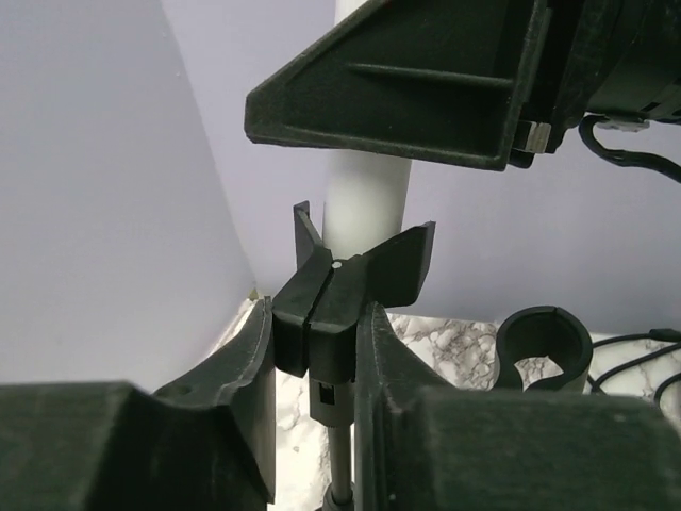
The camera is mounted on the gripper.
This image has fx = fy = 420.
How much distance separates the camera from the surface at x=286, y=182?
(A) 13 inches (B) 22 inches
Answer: B
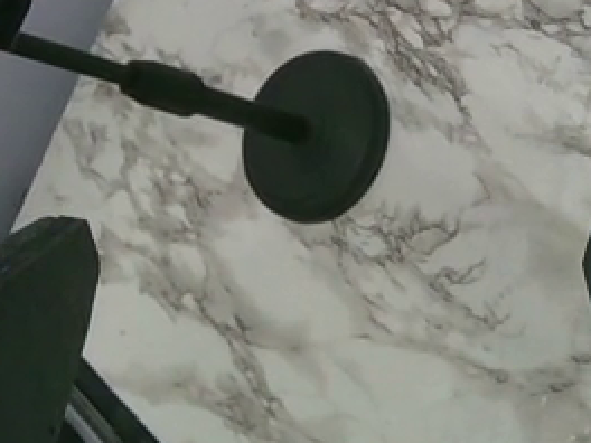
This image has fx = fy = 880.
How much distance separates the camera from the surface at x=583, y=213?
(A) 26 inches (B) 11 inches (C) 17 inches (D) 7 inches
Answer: C
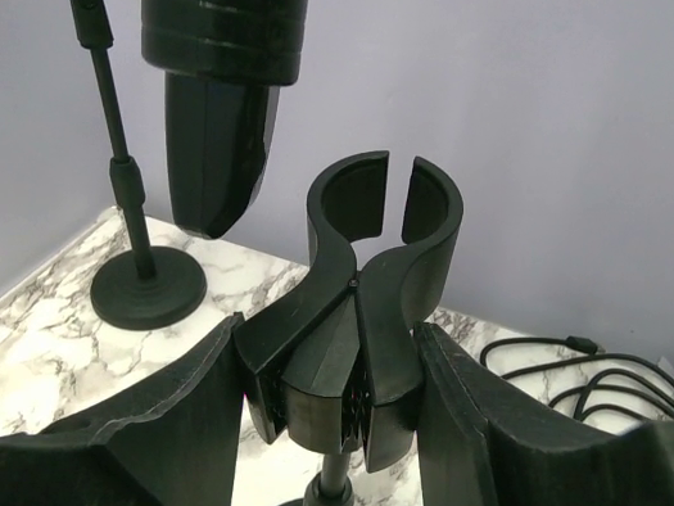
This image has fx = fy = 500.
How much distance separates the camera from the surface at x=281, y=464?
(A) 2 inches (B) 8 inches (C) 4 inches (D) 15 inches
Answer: D
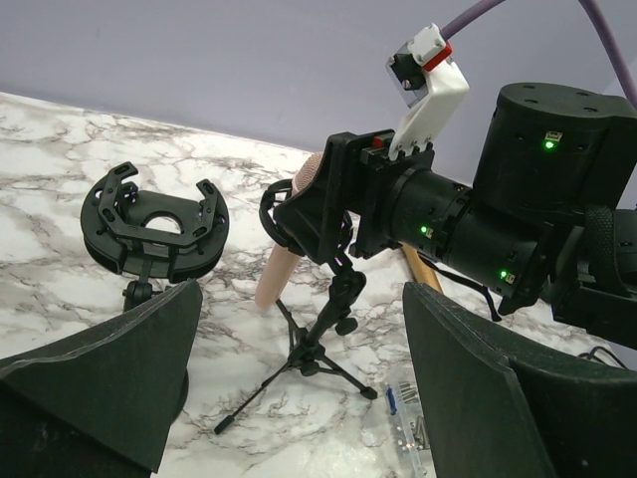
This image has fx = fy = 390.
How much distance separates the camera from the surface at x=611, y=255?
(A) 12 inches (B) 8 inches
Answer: B
